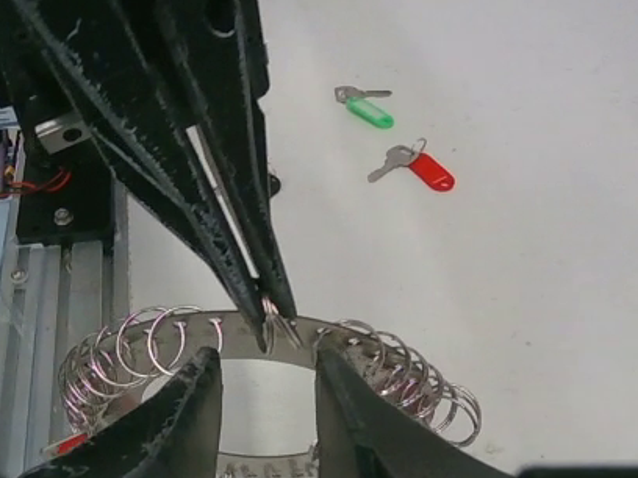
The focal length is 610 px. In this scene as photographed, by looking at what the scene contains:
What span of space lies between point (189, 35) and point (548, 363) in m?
0.33

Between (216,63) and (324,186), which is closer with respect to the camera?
(216,63)

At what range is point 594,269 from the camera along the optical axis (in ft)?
1.47

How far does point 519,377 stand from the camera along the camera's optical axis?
1.248ft

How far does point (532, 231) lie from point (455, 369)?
0.470ft

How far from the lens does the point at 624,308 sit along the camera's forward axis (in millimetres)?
423

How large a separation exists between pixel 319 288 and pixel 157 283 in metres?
0.11

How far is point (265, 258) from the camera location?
16.1cm

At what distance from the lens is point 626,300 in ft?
1.41

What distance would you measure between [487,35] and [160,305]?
0.46 m

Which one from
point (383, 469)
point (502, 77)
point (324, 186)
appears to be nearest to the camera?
point (383, 469)

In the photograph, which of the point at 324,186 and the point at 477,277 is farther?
the point at 324,186

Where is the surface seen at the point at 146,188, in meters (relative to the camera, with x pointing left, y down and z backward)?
(0.054, -0.016, -0.189)

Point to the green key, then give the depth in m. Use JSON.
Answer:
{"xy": [365, 110], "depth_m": 0.555}

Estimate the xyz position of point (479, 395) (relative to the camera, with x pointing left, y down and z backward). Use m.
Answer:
(-0.097, 0.096, -0.370)

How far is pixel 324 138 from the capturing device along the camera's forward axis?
531mm

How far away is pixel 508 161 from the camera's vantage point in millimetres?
524

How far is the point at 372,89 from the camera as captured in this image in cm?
58.3
